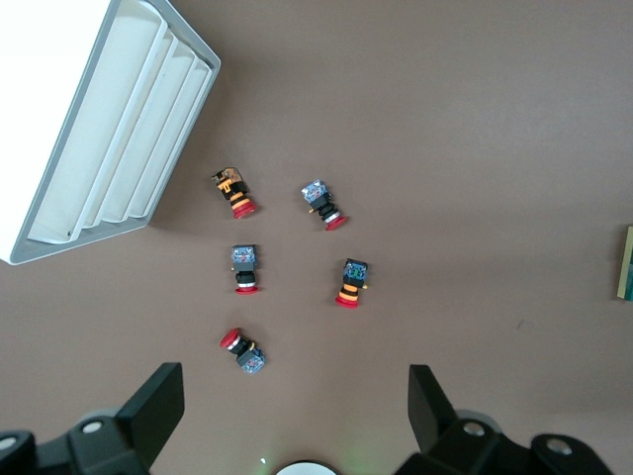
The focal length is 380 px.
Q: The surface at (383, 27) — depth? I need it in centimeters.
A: 56.7cm
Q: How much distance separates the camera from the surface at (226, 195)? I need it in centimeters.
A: 58.1cm
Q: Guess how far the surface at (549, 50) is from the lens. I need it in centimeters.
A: 57.4cm
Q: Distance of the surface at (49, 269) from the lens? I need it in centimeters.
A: 63.2cm
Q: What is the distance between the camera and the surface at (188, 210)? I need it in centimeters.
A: 61.5cm
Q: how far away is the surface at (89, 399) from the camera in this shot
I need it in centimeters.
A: 67.4cm
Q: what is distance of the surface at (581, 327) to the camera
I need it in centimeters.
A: 65.3cm
